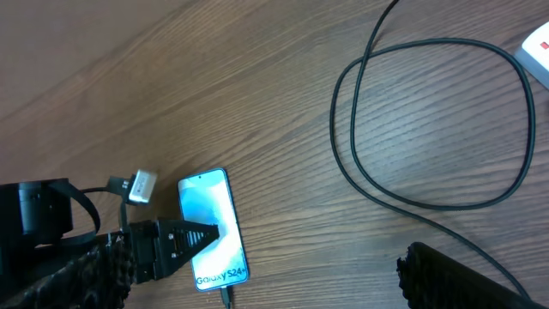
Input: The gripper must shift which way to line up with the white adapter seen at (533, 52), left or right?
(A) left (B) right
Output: B
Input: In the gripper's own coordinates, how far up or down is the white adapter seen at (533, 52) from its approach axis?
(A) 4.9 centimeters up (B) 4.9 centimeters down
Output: A
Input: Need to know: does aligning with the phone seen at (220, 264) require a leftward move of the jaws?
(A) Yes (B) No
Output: A
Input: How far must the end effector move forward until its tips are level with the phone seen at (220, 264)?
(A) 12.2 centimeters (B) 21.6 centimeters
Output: B
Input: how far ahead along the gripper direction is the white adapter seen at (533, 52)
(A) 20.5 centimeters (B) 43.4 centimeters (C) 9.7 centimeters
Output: A
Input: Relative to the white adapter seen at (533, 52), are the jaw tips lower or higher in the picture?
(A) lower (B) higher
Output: A
